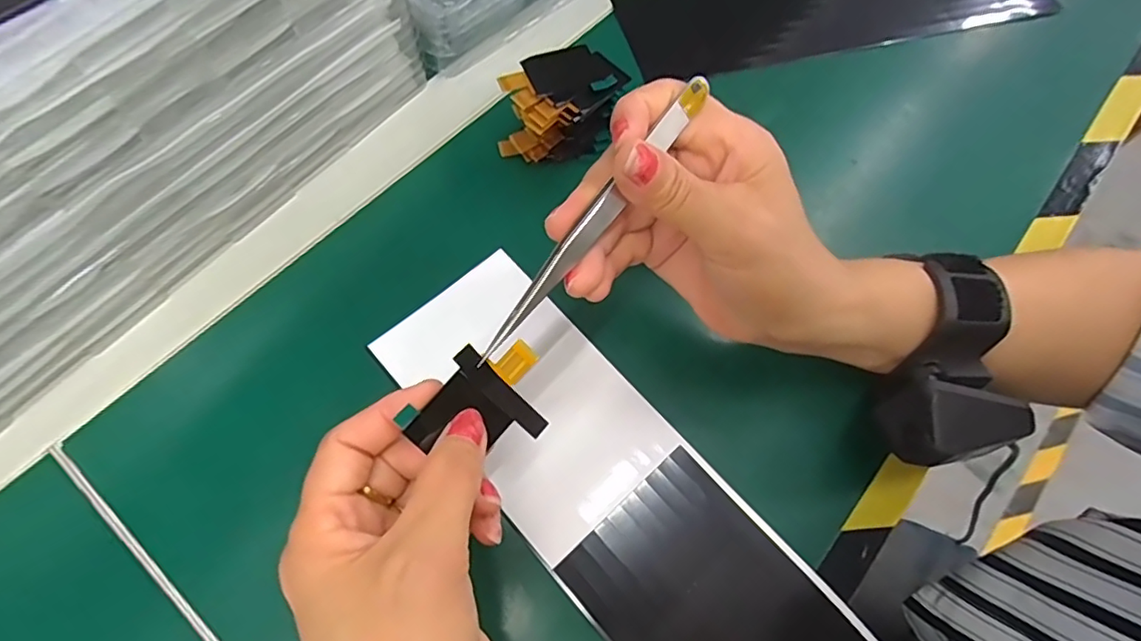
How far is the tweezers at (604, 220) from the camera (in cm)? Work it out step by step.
Opposite edges: (706, 81), (478, 367)
Actual size parallel to the image plane ≈ 13.1 cm
Size in pixels = √((706 - 478)² + (367 - 81)²) = 366 px
Focal length ≈ 590 px
Depth = focal length · actual size / size in pixels = 590 · 13.1 / 366 = 21.1 cm
